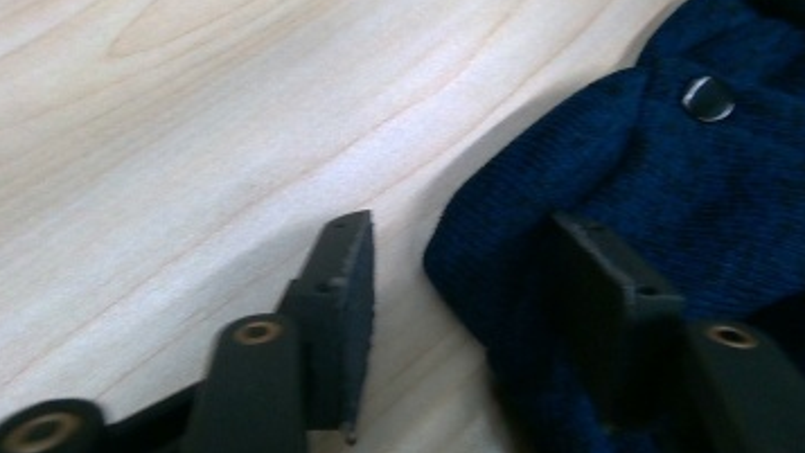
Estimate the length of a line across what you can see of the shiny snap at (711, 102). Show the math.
Physical span ≈ 1.0 cm
Endpoints: (691, 82), (724, 115)
Span in the image = √((724 - 691)² + (115 - 82)²) = 47 px
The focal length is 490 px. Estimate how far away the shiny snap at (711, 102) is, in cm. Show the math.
Depth = focal length × physical span / span in the image = 490 × 1.0 / 47 = 10.4 cm
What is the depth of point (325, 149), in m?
0.120
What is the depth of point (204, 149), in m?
0.115
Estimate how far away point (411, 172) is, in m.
0.123
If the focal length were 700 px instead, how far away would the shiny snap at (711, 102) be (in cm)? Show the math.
Depth = focal length × physical span / span in the image = 700 × 1.0 / 47 = 14.9 cm
